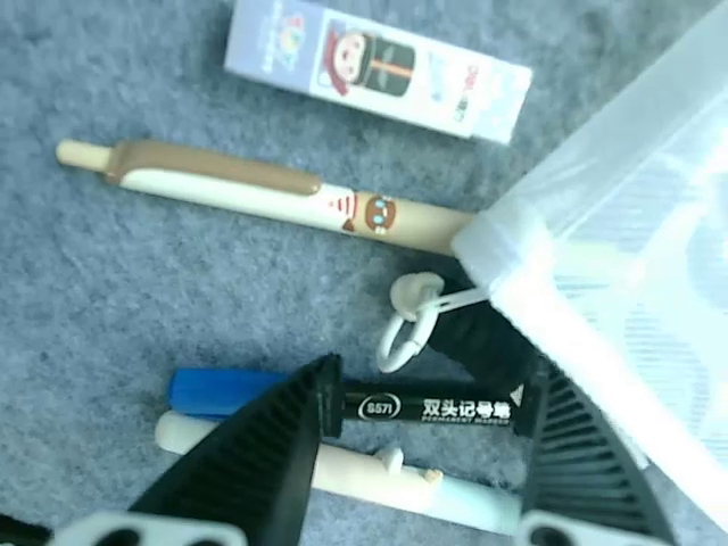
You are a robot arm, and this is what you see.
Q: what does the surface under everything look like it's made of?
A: felt or carpet-like fabric
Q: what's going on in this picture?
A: a gripper with dark ridged fingers is positioned around a marker on a blue-grey fuzzy surface, with a couple of pens, a small printed box and a see-through pouch nearby.
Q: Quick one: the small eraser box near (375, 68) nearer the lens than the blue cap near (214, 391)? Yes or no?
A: Yes
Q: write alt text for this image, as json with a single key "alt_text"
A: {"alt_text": "gripper jaws over a black and blue marker, with pens, a small printed box and a translucent pouch on a blue-grey fabric surface"}
